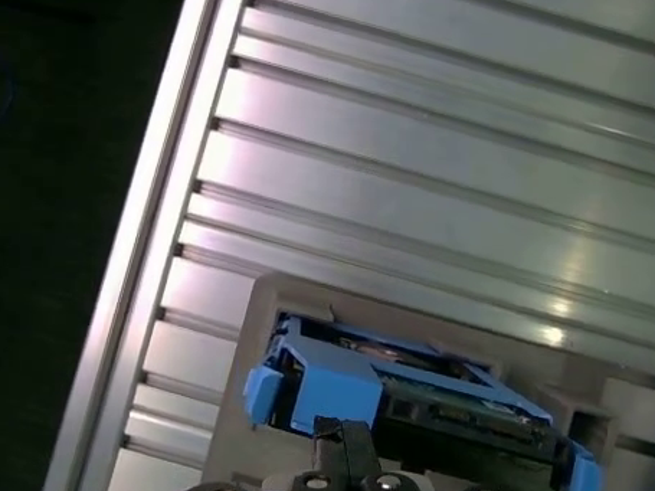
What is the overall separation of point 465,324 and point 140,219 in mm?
207

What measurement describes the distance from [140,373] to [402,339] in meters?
0.158

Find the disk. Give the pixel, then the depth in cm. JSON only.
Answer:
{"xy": [331, 389], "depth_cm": 18.9}

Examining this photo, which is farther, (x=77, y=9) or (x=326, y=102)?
(x=77, y=9)

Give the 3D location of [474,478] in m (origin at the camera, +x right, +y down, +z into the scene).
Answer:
(0.049, 0.077, 0.193)

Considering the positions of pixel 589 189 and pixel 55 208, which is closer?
pixel 589 189

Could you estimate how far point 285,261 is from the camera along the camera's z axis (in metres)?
0.345

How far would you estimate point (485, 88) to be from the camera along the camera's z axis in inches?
13.72

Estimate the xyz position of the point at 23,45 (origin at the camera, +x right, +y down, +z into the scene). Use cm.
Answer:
(-62.4, -41.1, 112.2)

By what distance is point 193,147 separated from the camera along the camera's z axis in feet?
1.113

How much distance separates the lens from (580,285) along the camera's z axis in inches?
13.91

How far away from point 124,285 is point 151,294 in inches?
0.68

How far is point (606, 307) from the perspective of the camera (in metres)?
0.354

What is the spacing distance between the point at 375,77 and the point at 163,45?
91.8 cm

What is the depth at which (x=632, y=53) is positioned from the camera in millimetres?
352

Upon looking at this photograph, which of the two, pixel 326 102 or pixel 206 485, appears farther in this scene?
pixel 326 102

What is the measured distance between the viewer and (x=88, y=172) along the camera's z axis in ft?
3.696

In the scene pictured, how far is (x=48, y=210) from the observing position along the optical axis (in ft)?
3.687
